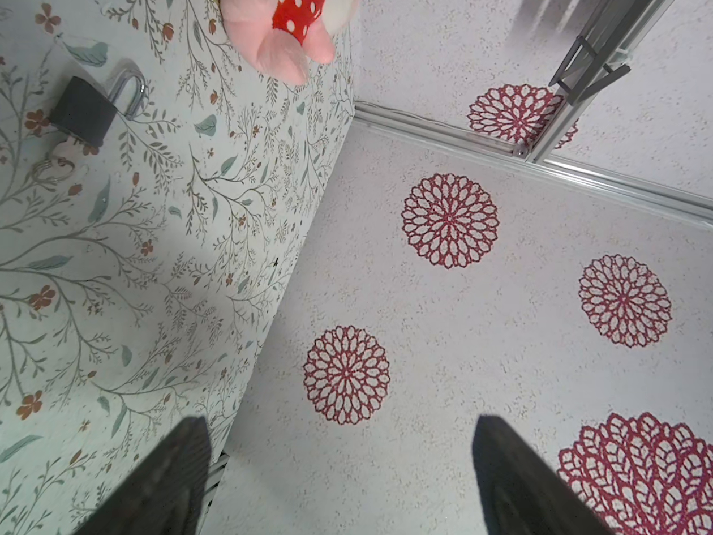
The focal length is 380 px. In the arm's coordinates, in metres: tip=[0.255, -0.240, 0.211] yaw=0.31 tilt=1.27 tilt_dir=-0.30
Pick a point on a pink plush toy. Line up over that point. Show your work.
Pink plush toy: pixel (290, 0)
Where the gripper would land: left of the image
Gap right in the image ≈ 0.266 m
Gap up in the image ≈ -0.078 m
Image right, in the arm's axes = (cos(yaw), sin(yaw)) = (cos(0.31), sin(0.31)) = (0.952, 0.305)
Image up, in the arm's axes = (-sin(yaw), cos(yaw)) = (-0.305, 0.952)
Move = gap right × image right + gap up × image up = 0.266 × (0.952, 0.305) + (-0.078) × (-0.305, 0.952) = (0.277, 0.007) m
Goal = tip + move = (0.255, -0.240) + (0.277, 0.007) = (0.532, -0.233) m
Length of the move = √(0.277² + 0.007²) = 0.277 m
Lined up before the move (within 0.02 m)? 0.277 ≥ 0.02, so no
